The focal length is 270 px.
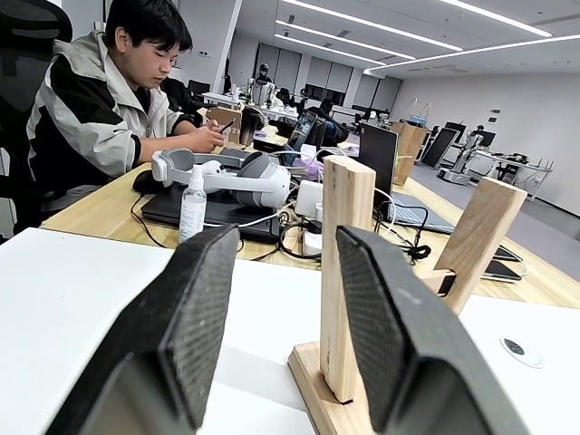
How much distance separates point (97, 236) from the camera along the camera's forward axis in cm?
44.3

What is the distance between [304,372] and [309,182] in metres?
0.425

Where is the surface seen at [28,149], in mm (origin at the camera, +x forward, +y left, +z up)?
(848, 809, 232)

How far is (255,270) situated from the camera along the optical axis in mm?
441

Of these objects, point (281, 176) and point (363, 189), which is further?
point (281, 176)

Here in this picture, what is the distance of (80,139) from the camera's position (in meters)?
0.708

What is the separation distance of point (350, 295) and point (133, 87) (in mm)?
1062

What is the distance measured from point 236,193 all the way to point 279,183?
9.2cm

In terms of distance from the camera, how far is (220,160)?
724 mm

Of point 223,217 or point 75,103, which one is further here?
point 75,103

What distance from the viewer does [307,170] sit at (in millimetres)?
1025

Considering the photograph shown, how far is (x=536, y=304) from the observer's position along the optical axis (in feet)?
1.793

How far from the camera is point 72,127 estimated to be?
0.701 meters

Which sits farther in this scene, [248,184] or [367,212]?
[248,184]

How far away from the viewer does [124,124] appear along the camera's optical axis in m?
0.793

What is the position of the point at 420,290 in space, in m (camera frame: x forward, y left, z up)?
(0.062, -0.030, -0.015)

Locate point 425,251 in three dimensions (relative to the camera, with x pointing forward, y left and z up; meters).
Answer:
(0.636, -0.319, -0.062)

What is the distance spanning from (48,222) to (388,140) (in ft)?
2.649

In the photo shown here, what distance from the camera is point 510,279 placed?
628 millimetres

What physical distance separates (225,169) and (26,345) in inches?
20.73

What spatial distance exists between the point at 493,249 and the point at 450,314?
0.753ft

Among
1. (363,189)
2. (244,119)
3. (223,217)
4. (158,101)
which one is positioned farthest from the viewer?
(244,119)

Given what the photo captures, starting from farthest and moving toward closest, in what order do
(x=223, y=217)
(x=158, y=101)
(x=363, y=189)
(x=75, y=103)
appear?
(x=158, y=101), (x=75, y=103), (x=223, y=217), (x=363, y=189)
